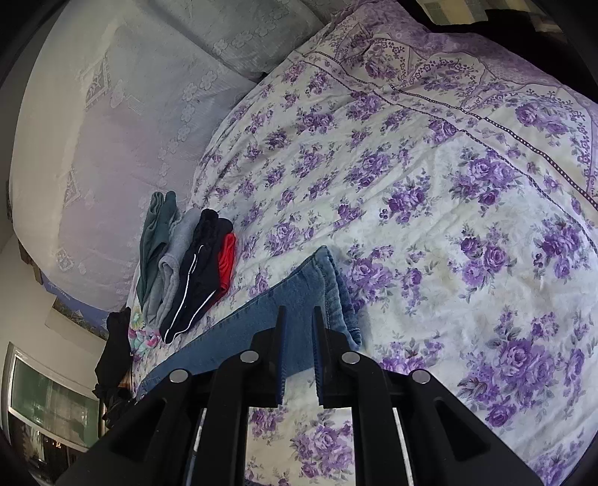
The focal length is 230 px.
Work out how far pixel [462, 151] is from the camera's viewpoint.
17.3cm from the camera.

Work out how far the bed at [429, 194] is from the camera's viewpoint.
19.1cm from the camera.

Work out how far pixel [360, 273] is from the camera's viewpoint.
21.5cm from the camera.

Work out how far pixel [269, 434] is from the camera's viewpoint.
18.8cm from the camera.

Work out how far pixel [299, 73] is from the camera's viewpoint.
38.4cm from the camera.

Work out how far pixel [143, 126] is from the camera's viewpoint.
48.5cm from the camera.

